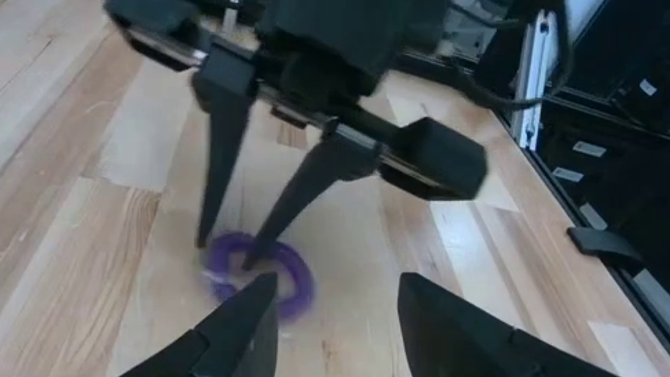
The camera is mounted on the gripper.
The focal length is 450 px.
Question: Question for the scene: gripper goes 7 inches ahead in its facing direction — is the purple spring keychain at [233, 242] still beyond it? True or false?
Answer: False

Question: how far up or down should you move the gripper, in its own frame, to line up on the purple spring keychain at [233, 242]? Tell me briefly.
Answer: Shift 1.3 inches down.

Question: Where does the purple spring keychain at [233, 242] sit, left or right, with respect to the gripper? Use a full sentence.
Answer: The purple spring keychain at [233, 242] is positioned to the gripper's left.

